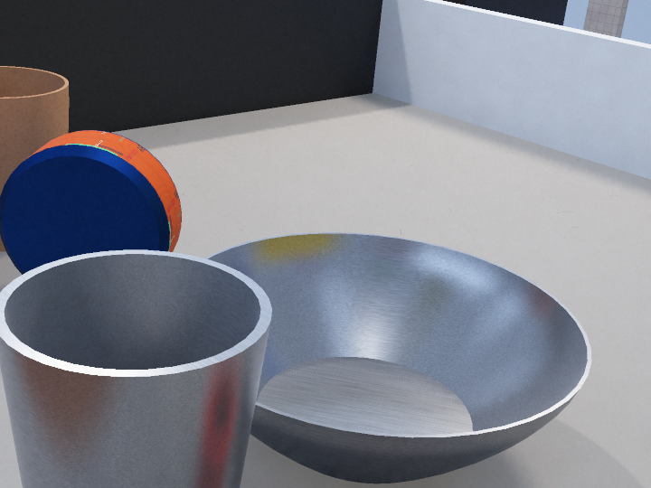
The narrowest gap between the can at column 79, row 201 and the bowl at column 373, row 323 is 0.04 metres.
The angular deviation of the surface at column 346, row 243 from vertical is 19 deg.
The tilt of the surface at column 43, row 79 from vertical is 1 deg.
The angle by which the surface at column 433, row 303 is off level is 50 deg.
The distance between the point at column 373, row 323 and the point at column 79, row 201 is 0.15 metres.
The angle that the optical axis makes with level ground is 23 deg.
